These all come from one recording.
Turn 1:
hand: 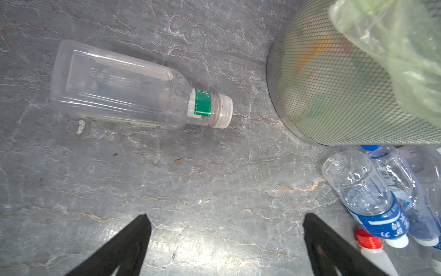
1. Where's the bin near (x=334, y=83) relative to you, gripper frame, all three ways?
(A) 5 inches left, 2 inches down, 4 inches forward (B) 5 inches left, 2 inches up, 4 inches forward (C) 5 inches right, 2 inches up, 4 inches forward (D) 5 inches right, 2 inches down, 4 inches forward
C
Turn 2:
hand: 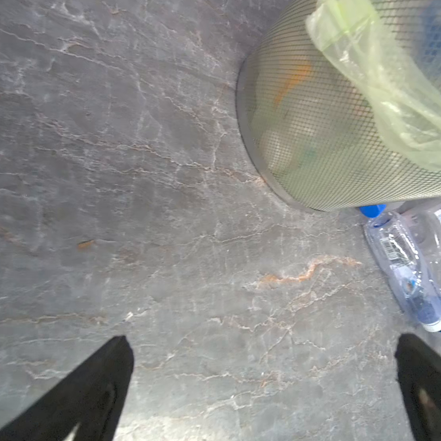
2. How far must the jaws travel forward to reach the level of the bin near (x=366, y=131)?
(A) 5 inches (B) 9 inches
A
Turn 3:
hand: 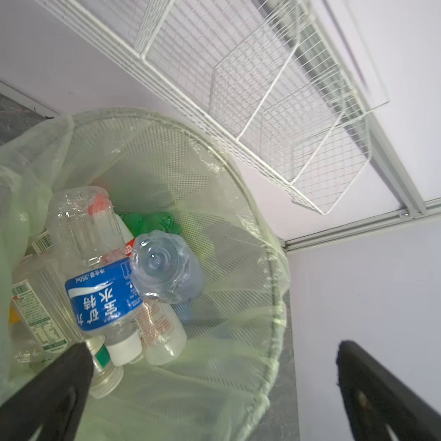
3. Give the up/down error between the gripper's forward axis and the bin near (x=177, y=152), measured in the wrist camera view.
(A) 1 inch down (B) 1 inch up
B
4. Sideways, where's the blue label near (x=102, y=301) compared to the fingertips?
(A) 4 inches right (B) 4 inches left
B
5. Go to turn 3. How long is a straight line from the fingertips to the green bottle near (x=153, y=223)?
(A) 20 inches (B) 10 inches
B
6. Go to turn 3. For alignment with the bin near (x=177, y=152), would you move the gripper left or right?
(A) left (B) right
A
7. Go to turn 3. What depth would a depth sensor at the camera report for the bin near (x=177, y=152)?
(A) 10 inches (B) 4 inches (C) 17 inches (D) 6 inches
A
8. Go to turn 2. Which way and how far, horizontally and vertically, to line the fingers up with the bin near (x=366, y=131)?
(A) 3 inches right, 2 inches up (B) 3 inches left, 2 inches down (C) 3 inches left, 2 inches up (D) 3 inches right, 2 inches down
A
